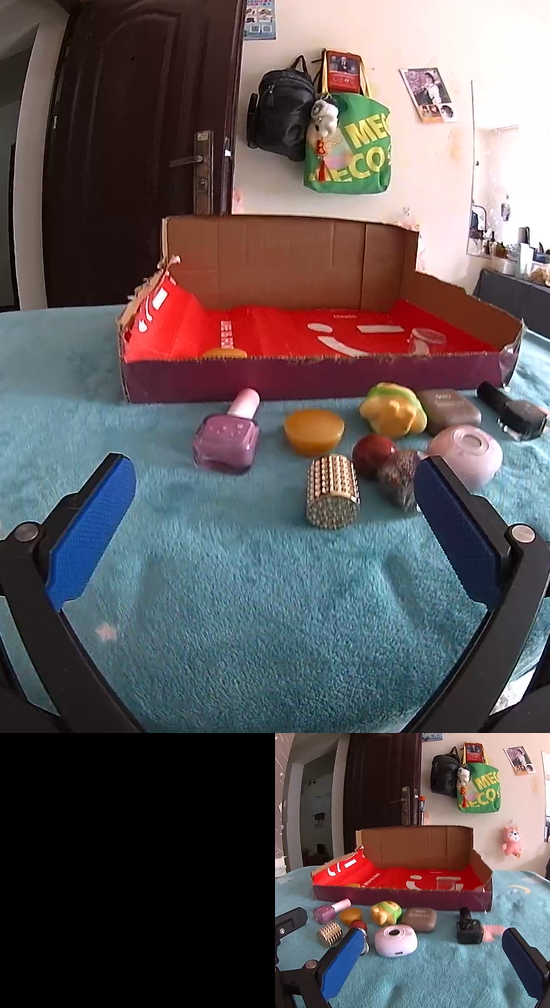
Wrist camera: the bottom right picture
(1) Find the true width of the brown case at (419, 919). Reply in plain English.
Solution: I'd say 4.9 centimeters.
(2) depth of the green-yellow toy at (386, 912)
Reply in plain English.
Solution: Looks like 22.5 centimeters.
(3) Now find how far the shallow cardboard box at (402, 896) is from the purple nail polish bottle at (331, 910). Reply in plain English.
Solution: The distance is about 12.4 centimeters.
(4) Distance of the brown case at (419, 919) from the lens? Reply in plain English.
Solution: That's 22.6 centimeters.
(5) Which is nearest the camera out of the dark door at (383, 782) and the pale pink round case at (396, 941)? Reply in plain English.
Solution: Looks like the pale pink round case.
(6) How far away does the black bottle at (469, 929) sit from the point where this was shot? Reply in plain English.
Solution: I'd say 20.0 centimeters.
